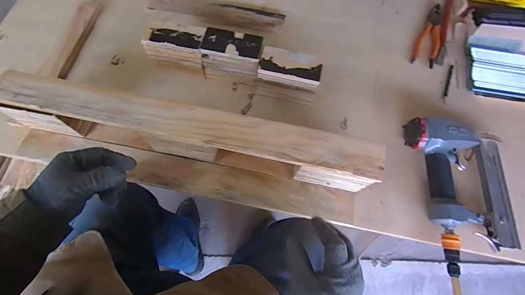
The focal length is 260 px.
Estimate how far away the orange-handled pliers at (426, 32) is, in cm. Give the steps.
Opposite edges: (433, 5), (414, 61)
Actual size across the line of sight ≈ 14.1 cm
Size in pixels = √((433 - 414)² + (61 - 5)²) = 59 px
Depth = focal length × actual size / size in pixels = 260 × 14.1 / 59 = 62.1 cm
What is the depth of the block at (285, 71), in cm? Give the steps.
Opposite edges: (257, 68), (320, 82)
Actual size across the line of sight ≈ 13.2 cm
Size in pixels = √((320 - 257)² + (82 - 68)²) = 65 px
Depth = focal length × actual size / size in pixels = 260 × 13.2 / 65 = 52.8 cm
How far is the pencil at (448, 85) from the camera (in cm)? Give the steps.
Opposite edges: (452, 64), (443, 102)
Actual size across the line of sight ≈ 8.5 cm
Size in pixels = √((452 - 443)² + (102 - 64)²) = 39 px
Depth = focal length × actual size / size in pixels = 260 × 8.5 / 39 = 56.7 cm
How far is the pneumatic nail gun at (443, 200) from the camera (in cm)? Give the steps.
Opposite edges: (469, 124), (494, 250)
Actual size across the line of sight ≈ 23.3 cm
Size in pixels = √((494 - 469)² + (250 - 124)²) = 128 px
Depth = focal length × actual size / size in pixels = 260 × 23.3 / 128 = 47.3 cm
